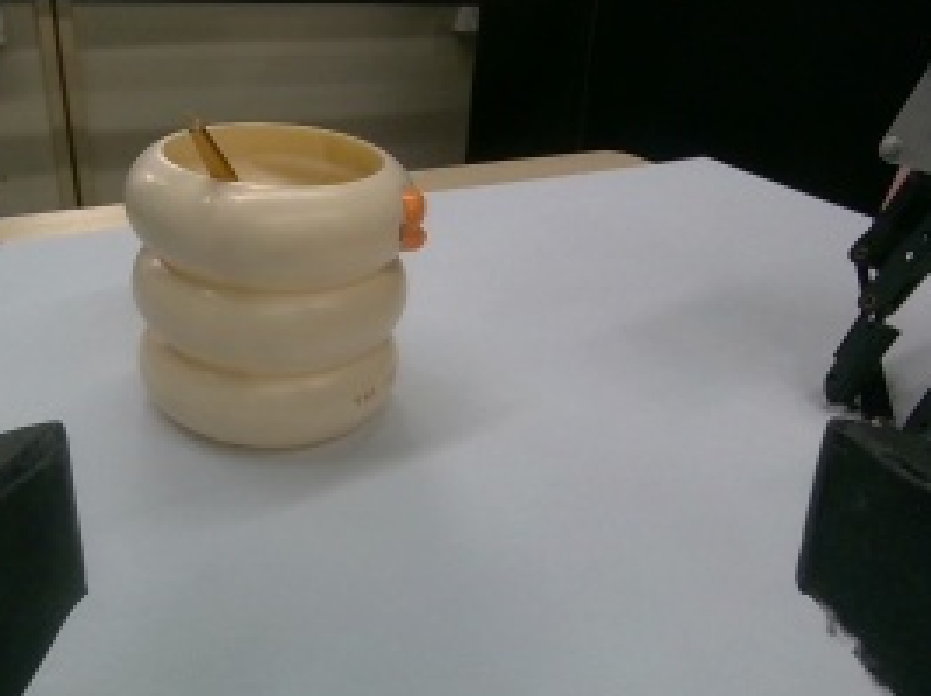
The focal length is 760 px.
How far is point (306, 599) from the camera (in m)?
0.226
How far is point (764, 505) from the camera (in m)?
0.280
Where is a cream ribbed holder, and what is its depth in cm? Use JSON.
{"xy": [271, 281], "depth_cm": 24.1}
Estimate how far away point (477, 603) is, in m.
0.230
